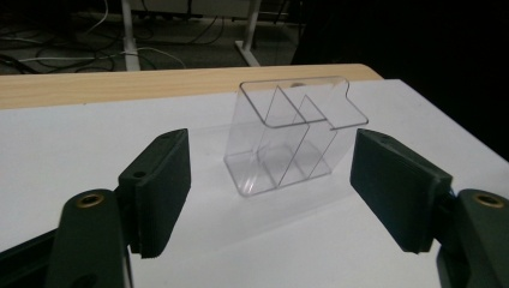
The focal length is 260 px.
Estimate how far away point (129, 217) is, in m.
0.071
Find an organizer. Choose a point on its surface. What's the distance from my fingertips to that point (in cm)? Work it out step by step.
Where the fingertips would meet: at (277, 148), depth ≈ 11.2 cm
Organizer: at (273, 129), depth ≈ 20.3 cm
Ahead = object depth - fingertip depth = 20.3 - 11.2 = 9.1 cm
Right of the fingertips ≈ 0.5 cm
Down from the fingertips ≈ -1.4 cm
Straight-line distance = √(ahead² + right² + down²) = √(9.1² + 0.5² + (-1.4)²) = 9.2 cm
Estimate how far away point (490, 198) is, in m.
0.066
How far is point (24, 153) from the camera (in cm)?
25.0
